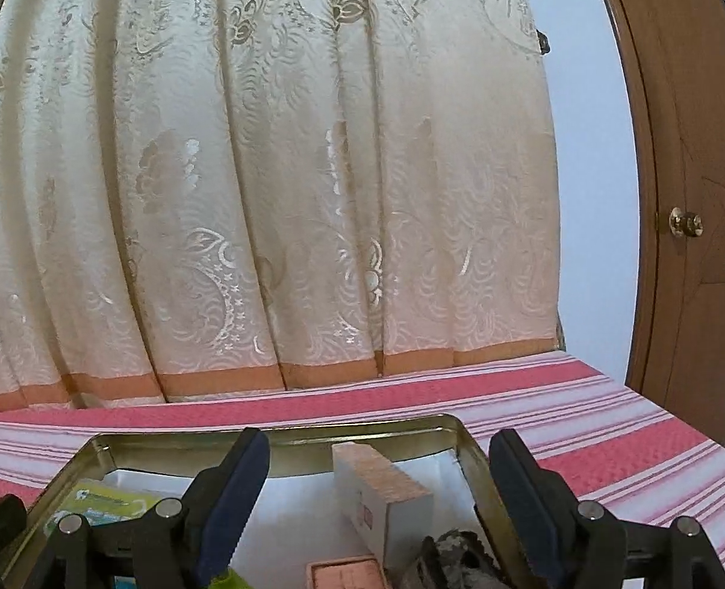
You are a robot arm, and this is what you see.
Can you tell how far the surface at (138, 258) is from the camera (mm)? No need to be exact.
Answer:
365
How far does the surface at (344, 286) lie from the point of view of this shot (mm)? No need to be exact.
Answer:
402
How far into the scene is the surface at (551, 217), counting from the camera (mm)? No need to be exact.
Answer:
412
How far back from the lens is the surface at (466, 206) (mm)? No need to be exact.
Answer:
397
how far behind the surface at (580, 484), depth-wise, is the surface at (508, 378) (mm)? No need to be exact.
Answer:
196
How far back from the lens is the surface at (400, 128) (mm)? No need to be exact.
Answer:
350
